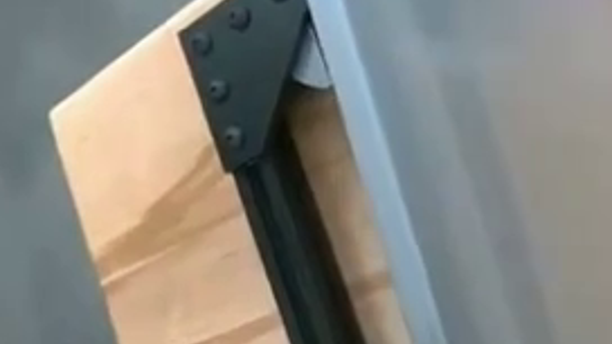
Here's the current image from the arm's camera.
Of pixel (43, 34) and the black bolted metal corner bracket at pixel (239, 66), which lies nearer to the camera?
the black bolted metal corner bracket at pixel (239, 66)
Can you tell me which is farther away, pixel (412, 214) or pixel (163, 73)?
pixel (163, 73)
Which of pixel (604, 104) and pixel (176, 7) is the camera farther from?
pixel (176, 7)
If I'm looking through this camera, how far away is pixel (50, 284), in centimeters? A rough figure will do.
approx. 160 cm
